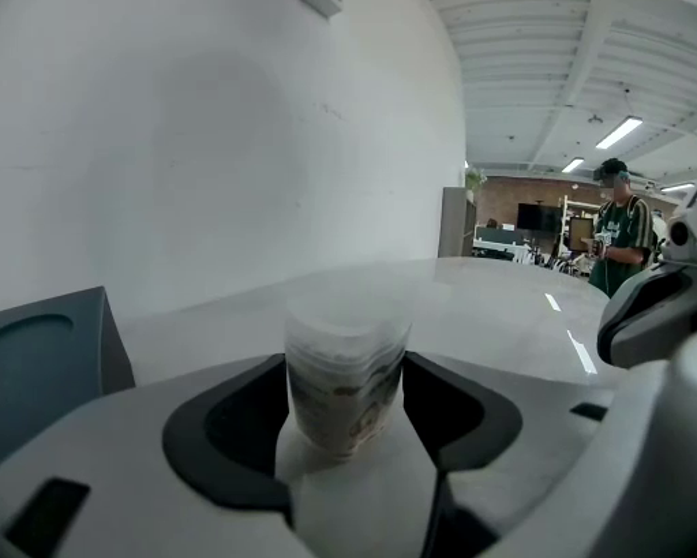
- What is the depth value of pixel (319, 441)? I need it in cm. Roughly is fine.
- 9 cm.
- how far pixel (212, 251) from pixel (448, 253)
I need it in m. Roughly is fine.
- 1.14 m.
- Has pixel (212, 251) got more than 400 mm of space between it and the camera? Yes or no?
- No.
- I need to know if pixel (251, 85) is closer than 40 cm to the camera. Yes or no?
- Yes.
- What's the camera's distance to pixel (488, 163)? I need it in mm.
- 3672 mm.
